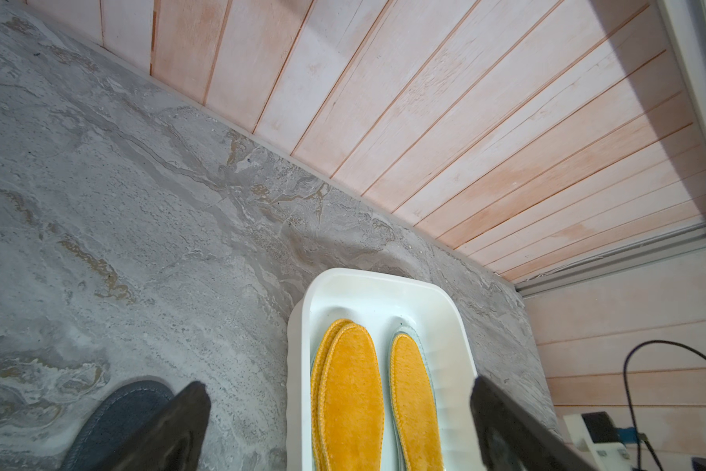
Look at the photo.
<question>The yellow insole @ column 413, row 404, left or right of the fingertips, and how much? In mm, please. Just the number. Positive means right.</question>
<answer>89</answer>
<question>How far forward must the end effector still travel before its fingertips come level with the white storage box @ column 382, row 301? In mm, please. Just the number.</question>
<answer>214</answer>
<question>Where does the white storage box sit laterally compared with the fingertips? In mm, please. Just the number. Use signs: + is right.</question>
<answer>55</answer>
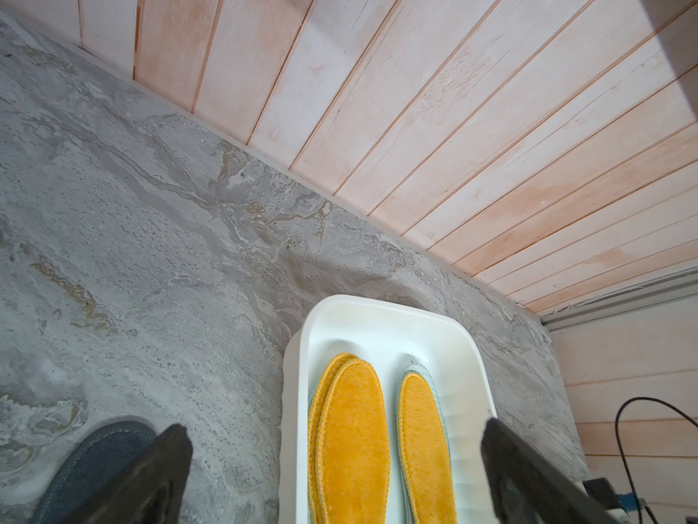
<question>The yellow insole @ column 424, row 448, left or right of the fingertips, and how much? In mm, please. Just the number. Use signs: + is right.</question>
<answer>92</answer>
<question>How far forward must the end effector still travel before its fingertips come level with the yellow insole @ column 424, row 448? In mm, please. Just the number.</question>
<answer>134</answer>
